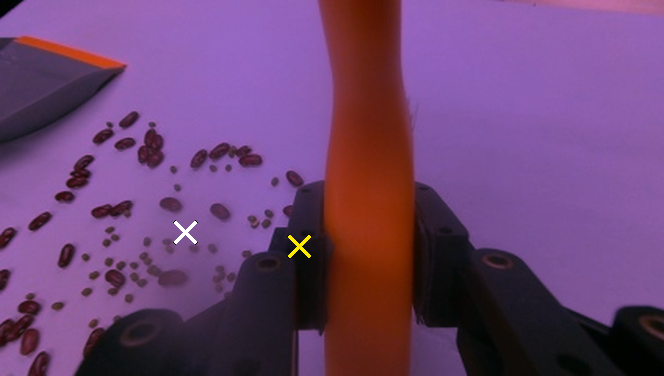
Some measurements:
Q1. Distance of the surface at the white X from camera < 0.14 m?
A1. No.

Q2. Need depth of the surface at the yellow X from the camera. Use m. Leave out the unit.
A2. 0.077

